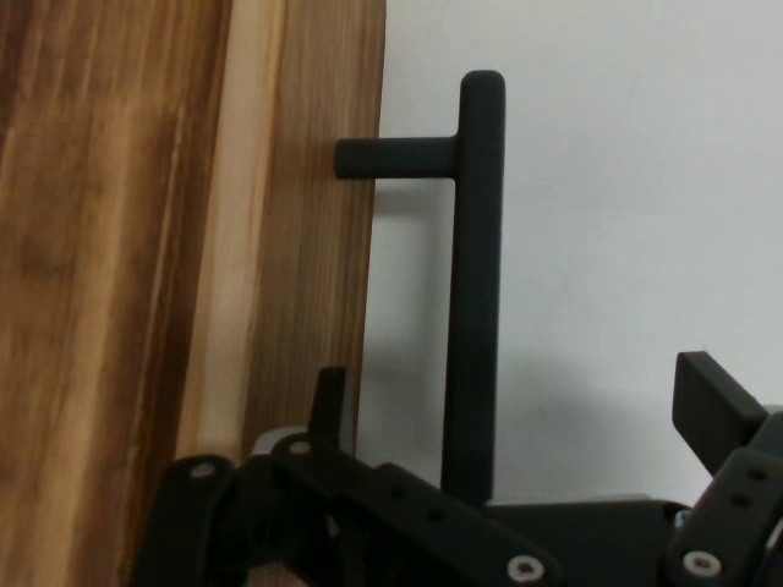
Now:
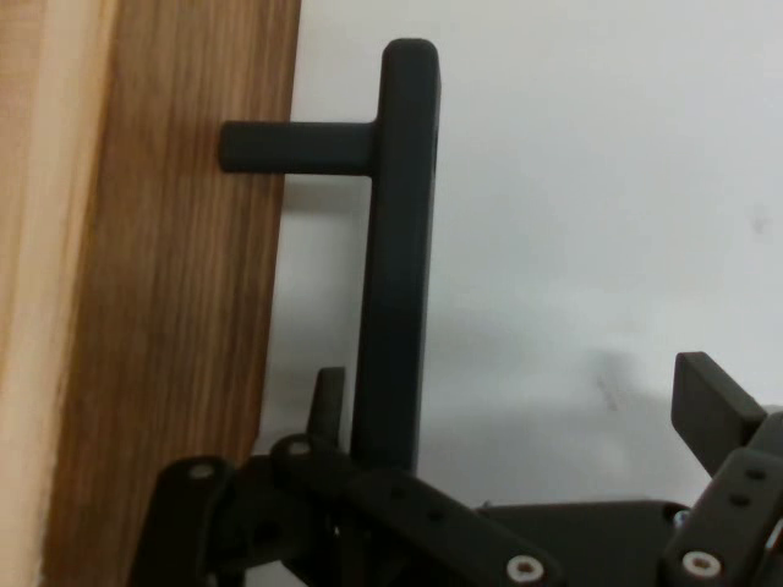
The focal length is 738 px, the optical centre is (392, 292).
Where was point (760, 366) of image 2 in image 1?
out of view
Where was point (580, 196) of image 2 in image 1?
[681, 196]
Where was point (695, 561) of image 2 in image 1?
on the gripper
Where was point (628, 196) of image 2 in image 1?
[723, 195]
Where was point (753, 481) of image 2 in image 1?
on the gripper
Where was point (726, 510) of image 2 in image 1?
on the gripper
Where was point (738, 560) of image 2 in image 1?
on the gripper
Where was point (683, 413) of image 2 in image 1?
on the gripper
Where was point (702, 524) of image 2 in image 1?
on the gripper
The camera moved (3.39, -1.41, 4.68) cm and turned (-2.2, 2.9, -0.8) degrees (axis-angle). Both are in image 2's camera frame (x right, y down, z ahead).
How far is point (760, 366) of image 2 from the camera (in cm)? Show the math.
Match in image 1: out of view, so can't triangulate
Depth ~ 20.5 cm
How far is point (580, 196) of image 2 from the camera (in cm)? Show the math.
Match in image 1: (681, 196)
Lens distortion: small
Without the rotation = (681, 196) rotated by (2.2, -2.9, 0.8) degrees = (642, 173)
Disparity in x = 642 - 580 = 62 px
Pixels from centre = 642 - 392 = 250 px
Depth = (focal length * move right - pixels from centre * move ahead) / disparity = (738 * 3.39 - 250 * 4.68) / 62 = (2501.82 - 1170) / 62 = 1331.82 / 62 = 21.5 cm
